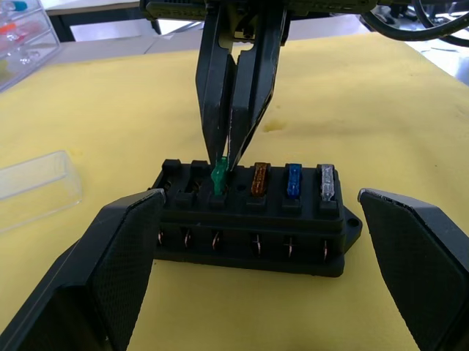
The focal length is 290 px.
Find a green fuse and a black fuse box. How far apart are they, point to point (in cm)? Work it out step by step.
Green fuse: pixel (218, 175), depth ≈ 12.8 cm
Black fuse box: pixel (275, 232), depth ≈ 12.0 cm
Offset in the image plane ≈ 3.4 cm
Depth offset = 12.8 - 12.0 = 0.8 cm
Straight-line distance = √(offset in the image plane² + depth offset²) = √(3.4² + 0.8²) = 3.5 cm
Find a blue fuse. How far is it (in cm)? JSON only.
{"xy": [294, 168], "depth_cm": 13.5}
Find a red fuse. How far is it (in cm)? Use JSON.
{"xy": [259, 180], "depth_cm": 13.1}
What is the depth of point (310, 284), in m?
0.126
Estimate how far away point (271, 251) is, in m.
0.129
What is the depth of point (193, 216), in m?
0.126
